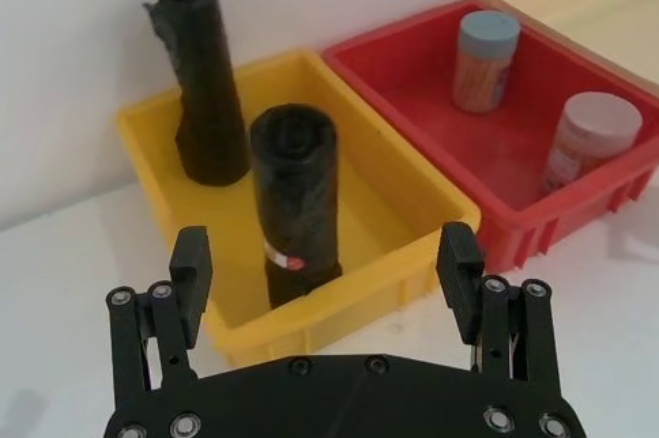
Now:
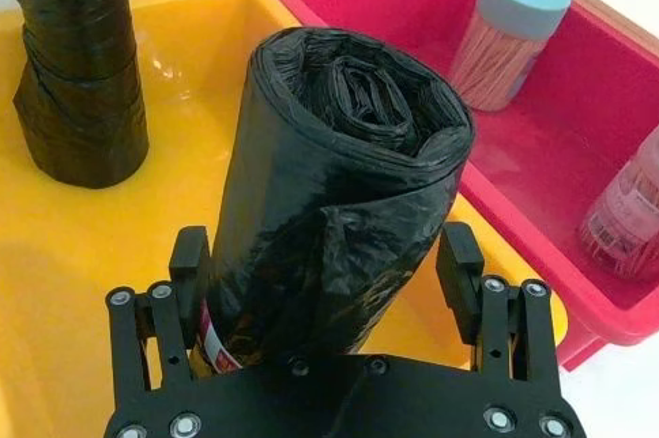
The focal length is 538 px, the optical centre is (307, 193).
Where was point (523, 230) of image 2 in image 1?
[463, 175]
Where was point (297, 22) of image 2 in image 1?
[334, 72]
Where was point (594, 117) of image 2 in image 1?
[556, 107]
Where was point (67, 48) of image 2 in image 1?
[204, 106]
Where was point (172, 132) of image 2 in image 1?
hidden
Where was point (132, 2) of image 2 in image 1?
[235, 75]
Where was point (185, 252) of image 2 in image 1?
on the gripper
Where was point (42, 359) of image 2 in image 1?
hidden
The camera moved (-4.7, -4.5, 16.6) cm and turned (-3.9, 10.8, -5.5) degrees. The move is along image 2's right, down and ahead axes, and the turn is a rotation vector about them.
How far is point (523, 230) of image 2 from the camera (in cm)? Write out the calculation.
Match in image 1: (463, 175)
Lens distortion: small
Corrected for the turn = (463, 175) rotated by (3.9, -10.8, 5.5) degrees = (361, 149)
Parallax in x = 361 - 523 = -162 px
Pixels from centre = 361 - 307 = 54 px
Depth = (focal length * move right - pixels from centre * move ahead) / parallax = (538 * (-4.7) - 54 * 16.6) / (-162) = (-2528.6 - 896.4) / (-162) = -3425 / (-162) = 21.1 cm
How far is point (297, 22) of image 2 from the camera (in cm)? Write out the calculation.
Match in image 1: (334, 72)
Lens distortion: small
Corrected for the turn = (334, 72) rotated by (3.9, -10.8, 5.5) degrees = (245, 30)
Parallax in x = 245 - 297 = -52 px
Pixels from centre = 245 - 307 = -62 px
Depth = (focal length * move right - pixels from centre * move ahead) / parallax = (538 * (-4.7) - (-62) * 16.6) / (-52) = (-2528.6 - (-1029.2)) / (-52) = -1499.4 / (-52) = 28.8 cm
